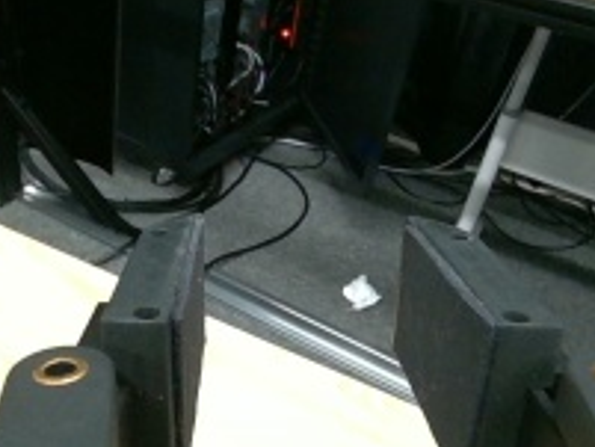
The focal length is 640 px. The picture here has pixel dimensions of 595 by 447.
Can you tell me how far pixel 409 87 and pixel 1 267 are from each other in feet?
5.409

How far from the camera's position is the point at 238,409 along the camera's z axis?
1.260ft

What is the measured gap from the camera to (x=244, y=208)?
1.663m

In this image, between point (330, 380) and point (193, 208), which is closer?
point (330, 380)

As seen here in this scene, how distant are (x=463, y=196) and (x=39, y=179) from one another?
3.799 ft

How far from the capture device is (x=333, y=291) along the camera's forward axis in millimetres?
1446

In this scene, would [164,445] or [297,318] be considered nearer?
[164,445]

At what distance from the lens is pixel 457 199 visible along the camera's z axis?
6.134ft

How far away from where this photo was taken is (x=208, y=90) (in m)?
1.666

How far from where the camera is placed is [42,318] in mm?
417

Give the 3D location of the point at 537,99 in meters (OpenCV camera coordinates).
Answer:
(0.615, -0.319, 1.721)

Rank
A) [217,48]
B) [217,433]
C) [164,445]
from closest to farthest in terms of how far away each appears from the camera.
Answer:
[164,445], [217,433], [217,48]

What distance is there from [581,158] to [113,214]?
1.046m

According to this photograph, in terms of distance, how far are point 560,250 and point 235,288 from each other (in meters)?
0.920

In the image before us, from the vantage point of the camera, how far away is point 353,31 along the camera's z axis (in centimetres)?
168.9

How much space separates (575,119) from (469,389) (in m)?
1.843

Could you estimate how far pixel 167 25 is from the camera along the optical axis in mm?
1451

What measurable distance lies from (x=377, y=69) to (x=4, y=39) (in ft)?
2.715

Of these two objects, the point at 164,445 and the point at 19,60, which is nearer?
the point at 164,445

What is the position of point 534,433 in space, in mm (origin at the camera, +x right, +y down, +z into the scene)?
(28, 25, 78)

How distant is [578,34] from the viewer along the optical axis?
0.855m

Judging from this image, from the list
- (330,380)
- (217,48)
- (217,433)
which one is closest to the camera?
(217,433)

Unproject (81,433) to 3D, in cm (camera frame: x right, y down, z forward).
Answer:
(-2.0, 2.0, 5.9)
